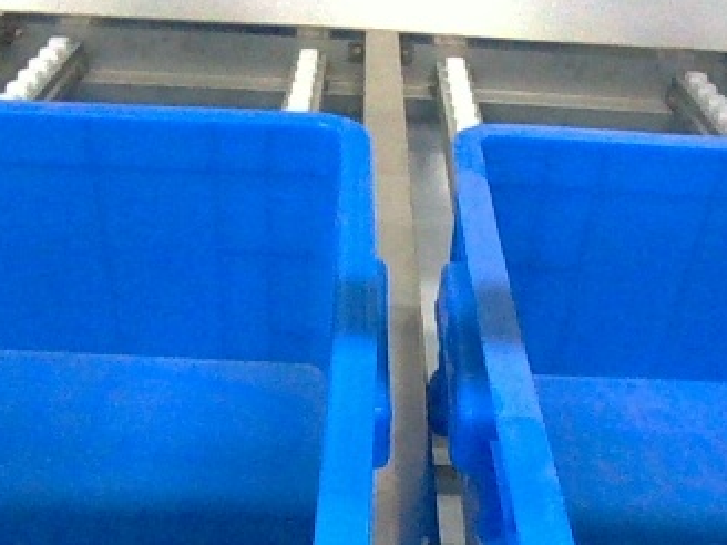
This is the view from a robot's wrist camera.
How far into the scene is the spot at pixel x=397, y=448, counting from the camera, in inches? Return JSON.
Answer:
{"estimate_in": 18.1}
Let me know the depth of the spot at pixel x=3, y=191. [inches] Return JSON.
Answer:
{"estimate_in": 18.8}
How far is it from the spot at pixel x=12, y=60 over to the spot at pixel x=138, y=532, in inches? Return JSON.
Answer:
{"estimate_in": 30.3}
Quick one: depth of the spot at pixel x=38, y=12, in inches? Return JSON.
Answer:
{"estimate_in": 42.0}
dist the spot at pixel x=38, y=12 to the spot at pixel x=539, y=52, in inches? Return JSON.
Answer:
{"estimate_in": 22.8}
quick q: the spot at pixel x=12, y=60 under 98 inches from the cam? Return JSON.
Answer:
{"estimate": true}
Would you say the spot at pixel x=539, y=52 is behind the spot at pixel x=138, y=532, depth-wise, from the camera's view? Return JSON.
Answer:
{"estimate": true}
For this image, determine the depth of the spot at pixel x=694, y=189. [inches] Return JSON.
Answer:
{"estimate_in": 18.8}
